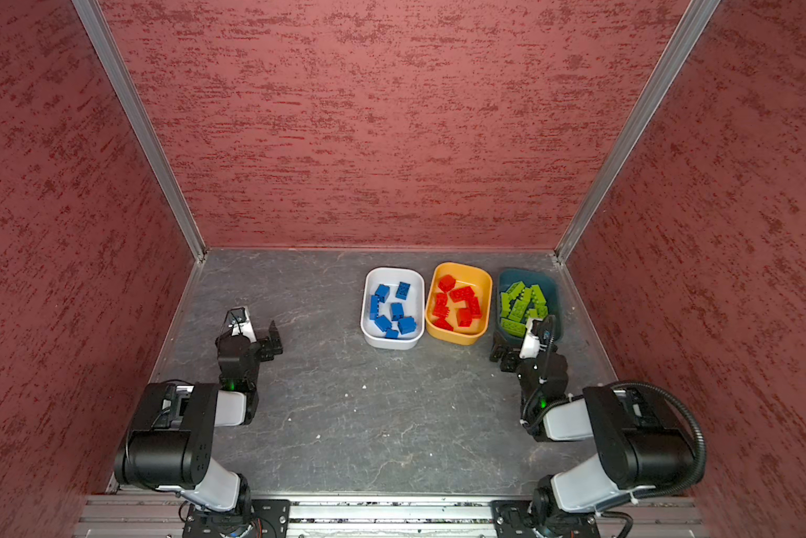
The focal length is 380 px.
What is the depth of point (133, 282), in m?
0.92
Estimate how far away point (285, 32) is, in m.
0.78
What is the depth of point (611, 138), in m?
0.98
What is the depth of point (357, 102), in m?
0.90
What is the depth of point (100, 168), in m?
0.81
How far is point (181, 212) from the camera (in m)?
1.13
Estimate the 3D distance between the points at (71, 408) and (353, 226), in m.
0.82
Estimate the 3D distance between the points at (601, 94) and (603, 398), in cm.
74.6
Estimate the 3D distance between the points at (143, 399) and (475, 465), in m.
0.67
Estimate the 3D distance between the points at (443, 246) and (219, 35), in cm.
83.8
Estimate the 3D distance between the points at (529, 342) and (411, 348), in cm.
29.5
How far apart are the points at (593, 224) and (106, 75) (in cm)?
130.2
